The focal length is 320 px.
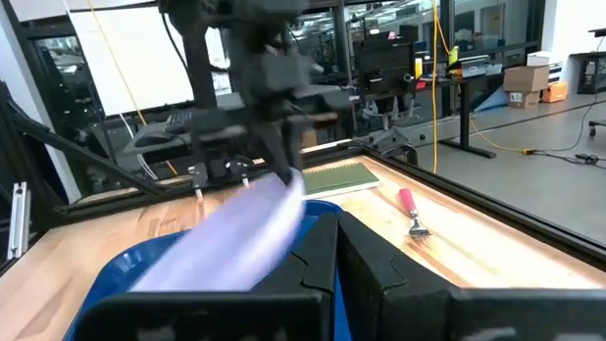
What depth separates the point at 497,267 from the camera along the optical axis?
1.186 ft

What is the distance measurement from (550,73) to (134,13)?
489.7 centimetres

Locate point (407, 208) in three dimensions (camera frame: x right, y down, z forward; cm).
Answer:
(17.0, 6.1, 51.7)

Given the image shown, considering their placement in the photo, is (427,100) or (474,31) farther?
(474,31)

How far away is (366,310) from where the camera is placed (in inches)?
2.76

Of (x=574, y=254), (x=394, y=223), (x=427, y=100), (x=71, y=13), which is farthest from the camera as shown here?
(x=427, y=100)

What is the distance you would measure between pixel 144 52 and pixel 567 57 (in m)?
5.12

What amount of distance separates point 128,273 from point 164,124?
35.25 inches

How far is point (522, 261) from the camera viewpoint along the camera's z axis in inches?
14.33

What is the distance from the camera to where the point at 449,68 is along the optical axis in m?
2.66

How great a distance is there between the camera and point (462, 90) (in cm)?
291.4

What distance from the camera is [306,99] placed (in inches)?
14.72

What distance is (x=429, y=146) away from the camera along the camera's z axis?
3.29 meters

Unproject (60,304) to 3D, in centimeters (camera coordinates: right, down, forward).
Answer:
(-31.3, 17.3, 41.4)

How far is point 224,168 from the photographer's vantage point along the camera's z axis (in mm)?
744

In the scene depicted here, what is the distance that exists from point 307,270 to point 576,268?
1.359 feet

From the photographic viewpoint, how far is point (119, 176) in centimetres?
67.1

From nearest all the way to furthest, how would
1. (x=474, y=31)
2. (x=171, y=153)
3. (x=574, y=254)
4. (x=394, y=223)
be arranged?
1. (x=574, y=254)
2. (x=394, y=223)
3. (x=171, y=153)
4. (x=474, y=31)

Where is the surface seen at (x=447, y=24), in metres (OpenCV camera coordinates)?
(1.673, -1.696, 3.633)

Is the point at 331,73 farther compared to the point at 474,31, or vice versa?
the point at 474,31

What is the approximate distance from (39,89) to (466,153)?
3.96m

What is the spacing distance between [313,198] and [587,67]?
5335 mm
